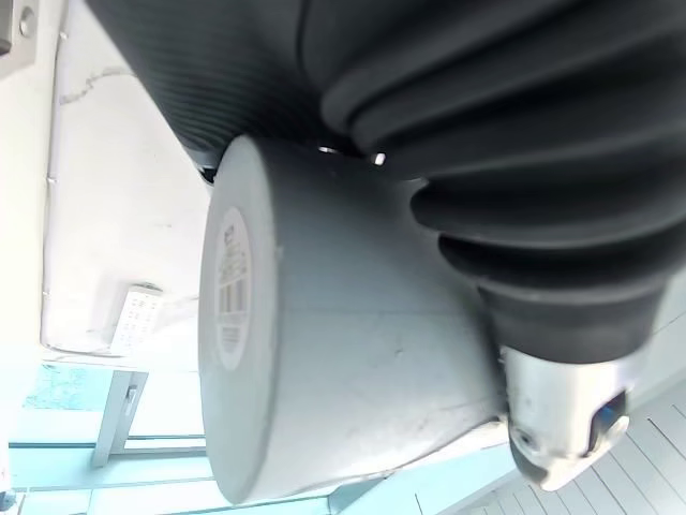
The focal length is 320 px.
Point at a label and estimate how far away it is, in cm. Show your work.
Position in the image: (234, 284)
Edges: (230, 369), (236, 208)
Apparent size = sqrt((236 - 230)^2 + (369 - 208)^2) = 161 px
Real size ≈ 4.0 cm
Depth = focal length * real size / apparent size = 320 * 4.0 / 161 = 8.0 cm
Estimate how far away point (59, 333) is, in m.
0.640
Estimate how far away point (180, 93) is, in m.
0.076
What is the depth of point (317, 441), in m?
0.062
